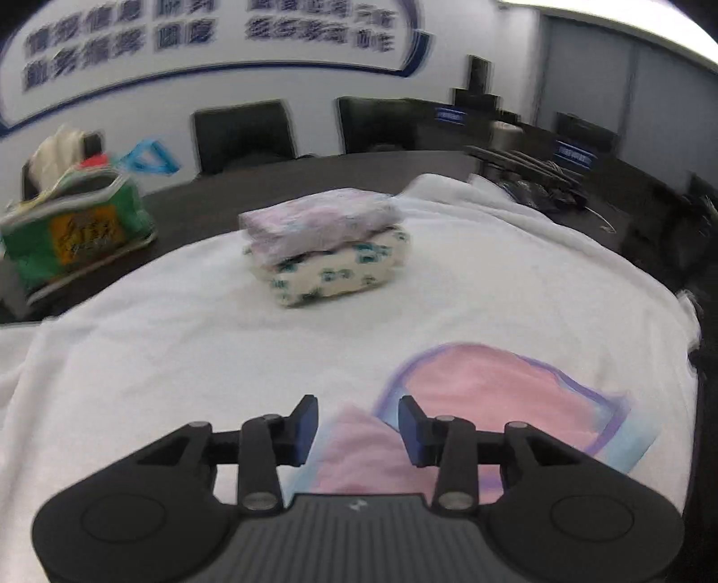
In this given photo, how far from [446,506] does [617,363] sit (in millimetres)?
433

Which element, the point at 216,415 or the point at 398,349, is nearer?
the point at 216,415

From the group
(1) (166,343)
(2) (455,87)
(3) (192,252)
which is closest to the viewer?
(1) (166,343)

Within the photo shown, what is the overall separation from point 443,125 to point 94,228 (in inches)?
110.91

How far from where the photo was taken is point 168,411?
24.9 centimetres

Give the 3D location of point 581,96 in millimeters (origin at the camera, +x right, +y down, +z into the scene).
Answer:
(2625, -2699, 2587)

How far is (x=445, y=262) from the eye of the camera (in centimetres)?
48.3

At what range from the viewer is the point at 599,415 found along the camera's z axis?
0.275m

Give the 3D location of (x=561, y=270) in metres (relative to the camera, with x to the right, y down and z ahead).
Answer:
(0.363, -0.097, 0.519)

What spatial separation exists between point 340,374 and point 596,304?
43.4 cm

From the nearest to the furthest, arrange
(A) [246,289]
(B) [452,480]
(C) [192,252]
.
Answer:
(B) [452,480]
(A) [246,289]
(C) [192,252]

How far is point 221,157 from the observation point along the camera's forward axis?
4.151 ft

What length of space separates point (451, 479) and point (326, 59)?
2927 millimetres

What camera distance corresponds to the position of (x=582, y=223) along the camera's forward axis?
0.818 metres

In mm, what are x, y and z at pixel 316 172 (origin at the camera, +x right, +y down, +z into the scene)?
(-124, -431, 877)

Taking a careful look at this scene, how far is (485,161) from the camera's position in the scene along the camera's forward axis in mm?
737

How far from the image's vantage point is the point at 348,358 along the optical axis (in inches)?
12.54

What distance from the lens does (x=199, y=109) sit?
5.760 ft

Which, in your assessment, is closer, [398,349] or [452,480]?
[452,480]

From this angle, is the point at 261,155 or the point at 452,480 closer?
the point at 452,480

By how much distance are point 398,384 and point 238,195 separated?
61.5 centimetres

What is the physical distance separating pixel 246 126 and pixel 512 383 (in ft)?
5.020

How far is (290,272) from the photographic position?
345mm
